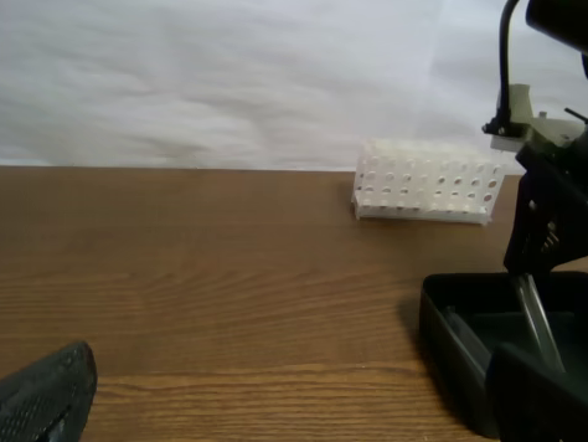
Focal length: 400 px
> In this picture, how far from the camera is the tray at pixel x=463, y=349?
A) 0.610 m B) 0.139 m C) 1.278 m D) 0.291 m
D
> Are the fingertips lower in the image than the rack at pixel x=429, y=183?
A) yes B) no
A
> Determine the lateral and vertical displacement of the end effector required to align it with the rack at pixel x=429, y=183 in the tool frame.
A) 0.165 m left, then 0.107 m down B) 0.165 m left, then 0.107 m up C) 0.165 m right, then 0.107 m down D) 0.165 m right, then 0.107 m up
C
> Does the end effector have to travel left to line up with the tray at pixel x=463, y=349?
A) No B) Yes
A
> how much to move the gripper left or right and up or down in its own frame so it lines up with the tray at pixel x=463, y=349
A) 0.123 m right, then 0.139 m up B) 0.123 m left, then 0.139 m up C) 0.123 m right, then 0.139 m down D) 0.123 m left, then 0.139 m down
C
